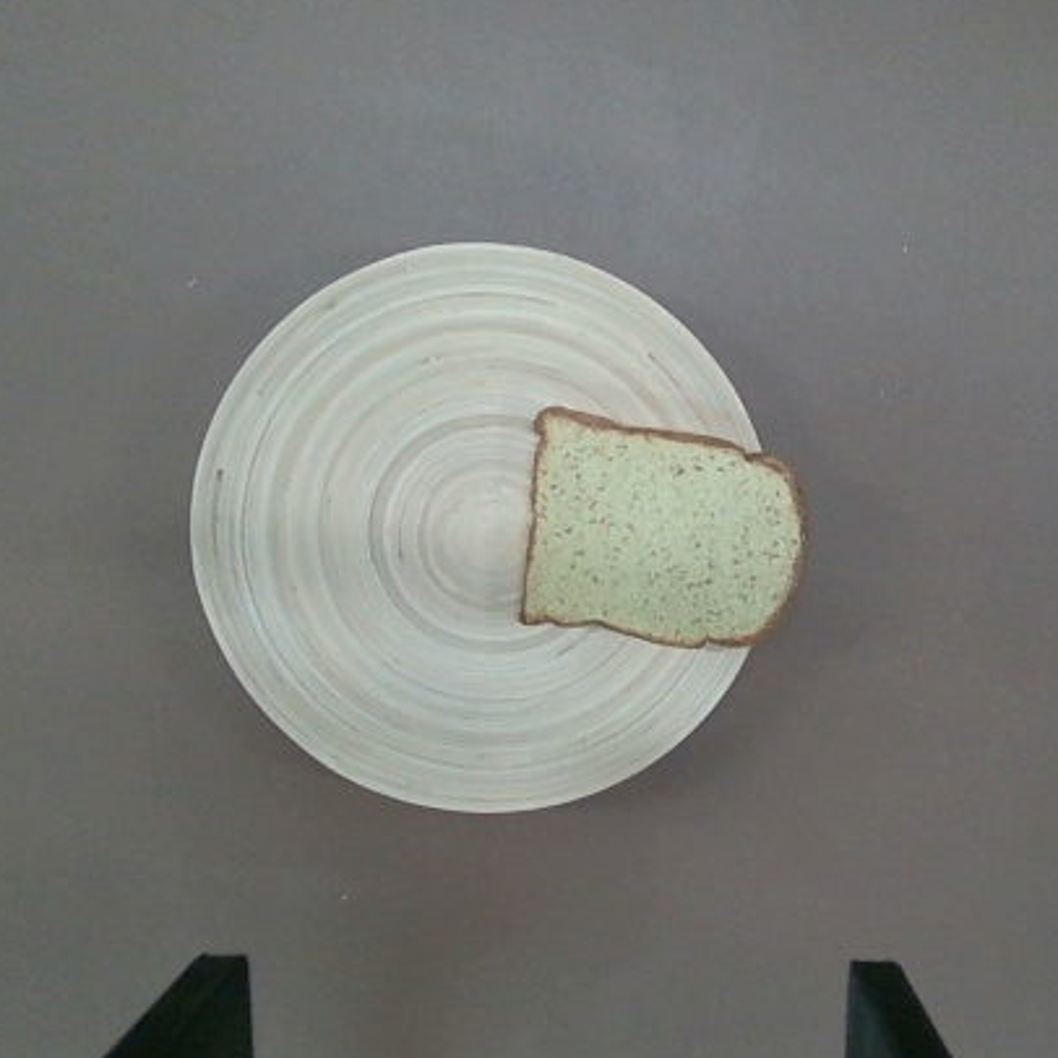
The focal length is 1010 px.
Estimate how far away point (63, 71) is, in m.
0.491
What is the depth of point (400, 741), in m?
0.563
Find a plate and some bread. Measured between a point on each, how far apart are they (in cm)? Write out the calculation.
Plate: pixel (368, 444), depth ≈ 53.3 cm
Bread: pixel (665, 532), depth ≈ 52.0 cm
Gap across the image ≈ 16.3 cm
Depth gap = 53.3 − 52.0 = 1.3 cm
Straight-line distance = √(gap across the image² + depth gap²) = √(16.3² + 1.3²) = 16.4 cm
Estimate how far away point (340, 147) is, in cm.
50.8
